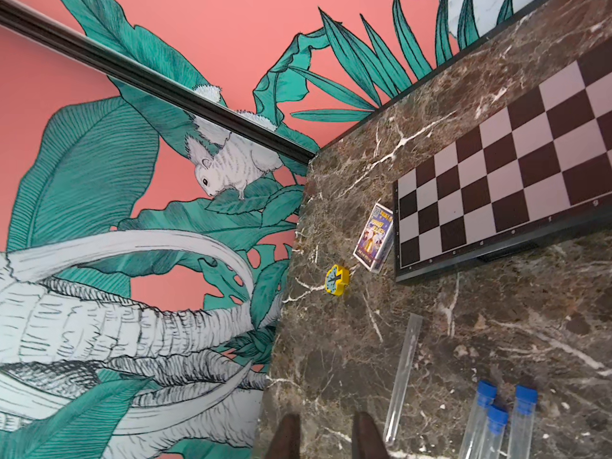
In camera coordinates, the surface at (3,409) has a depth of 55.7 centimetres.
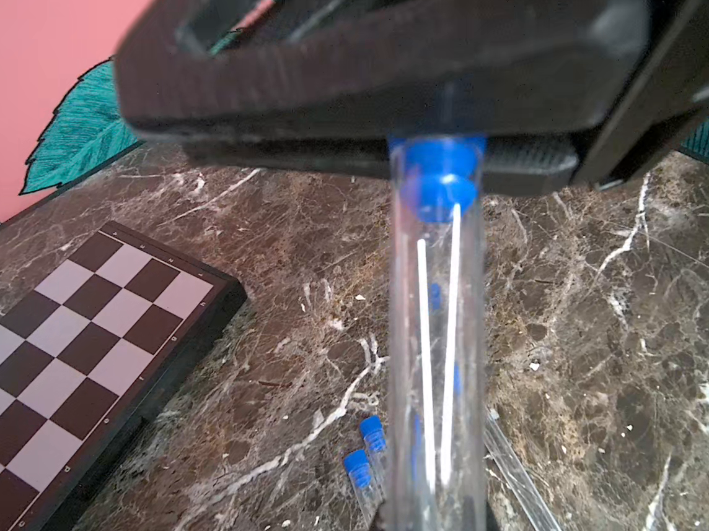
In camera coordinates, the surface at (463,492) has a depth of 6.0 centimetres.
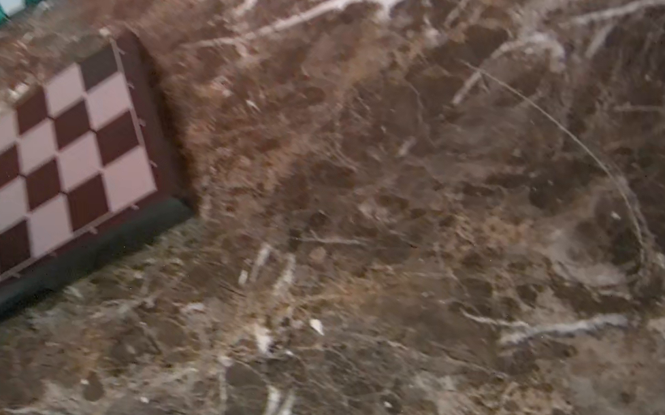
In camera coordinates, the surface at (29,102) has a depth of 30.2 centimetres.
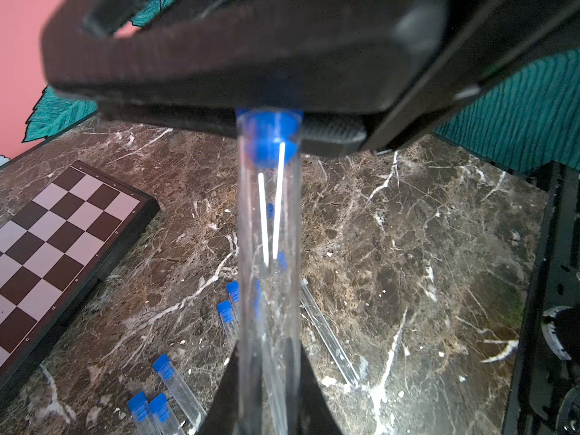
In camera coordinates, the surface at (302,387) has a depth of 6.8 centimetres.
